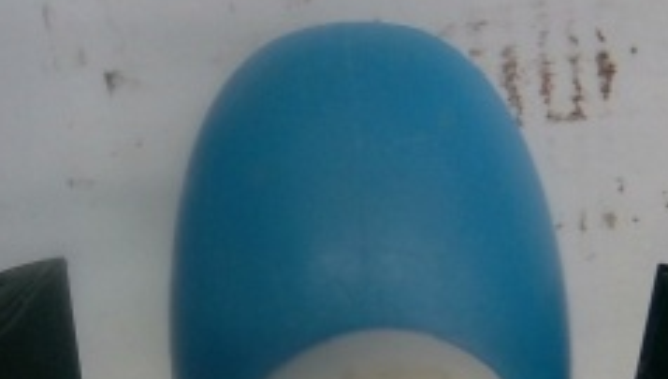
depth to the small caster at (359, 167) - No small caster visible
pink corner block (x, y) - Not in this picture
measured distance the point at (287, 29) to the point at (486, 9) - 7.1 cm
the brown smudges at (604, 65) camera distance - 23.1 cm
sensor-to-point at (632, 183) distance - 23.8 cm
